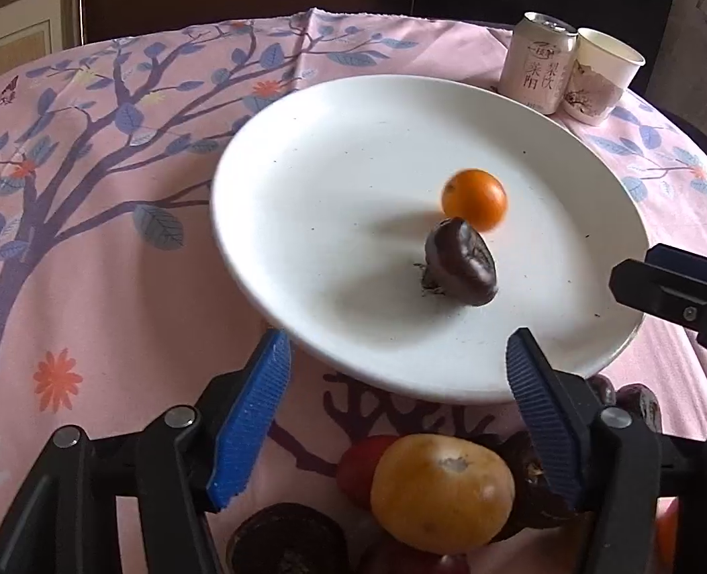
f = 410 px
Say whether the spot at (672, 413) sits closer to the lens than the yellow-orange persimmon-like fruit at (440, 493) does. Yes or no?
no
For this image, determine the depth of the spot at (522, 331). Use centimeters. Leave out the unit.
10.8
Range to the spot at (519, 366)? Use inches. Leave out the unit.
4.1
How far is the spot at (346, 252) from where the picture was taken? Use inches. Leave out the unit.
8.7
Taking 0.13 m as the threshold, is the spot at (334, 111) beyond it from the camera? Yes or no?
yes
